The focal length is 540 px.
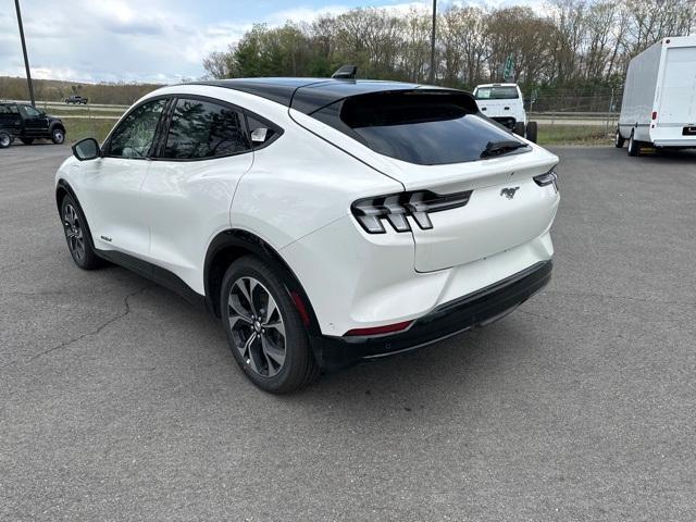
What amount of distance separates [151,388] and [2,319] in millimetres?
1813

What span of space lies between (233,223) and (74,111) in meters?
49.8

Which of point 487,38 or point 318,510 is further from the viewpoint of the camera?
point 487,38

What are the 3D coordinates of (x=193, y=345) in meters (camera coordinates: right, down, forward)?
(-1.07, 0.58, 3.70)

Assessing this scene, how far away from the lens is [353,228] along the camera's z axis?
2326 millimetres

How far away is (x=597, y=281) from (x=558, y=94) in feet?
141

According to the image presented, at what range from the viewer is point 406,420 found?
285 cm

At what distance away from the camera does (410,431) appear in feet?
9.04

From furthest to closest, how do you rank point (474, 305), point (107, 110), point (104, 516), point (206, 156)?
point (107, 110) > point (206, 156) > point (474, 305) > point (104, 516)

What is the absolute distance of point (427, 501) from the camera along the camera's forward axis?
2266 millimetres

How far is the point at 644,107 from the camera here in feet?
46.8

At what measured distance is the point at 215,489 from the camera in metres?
2.35

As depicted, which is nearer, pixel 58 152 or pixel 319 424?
pixel 319 424

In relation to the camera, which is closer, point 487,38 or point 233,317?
point 233,317

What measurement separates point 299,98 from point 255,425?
1.75m

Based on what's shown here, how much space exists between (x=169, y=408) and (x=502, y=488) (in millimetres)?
1775

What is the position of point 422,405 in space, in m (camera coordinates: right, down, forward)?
(0.41, 0.80, 2.98)

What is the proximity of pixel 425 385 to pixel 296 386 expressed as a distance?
0.78 meters

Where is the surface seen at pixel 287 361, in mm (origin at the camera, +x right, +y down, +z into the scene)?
(-319, 531, 2840)

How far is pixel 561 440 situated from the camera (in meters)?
2.64

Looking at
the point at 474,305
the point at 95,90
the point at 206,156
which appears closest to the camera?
the point at 474,305

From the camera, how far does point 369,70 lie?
5647cm

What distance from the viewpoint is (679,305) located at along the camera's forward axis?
429cm
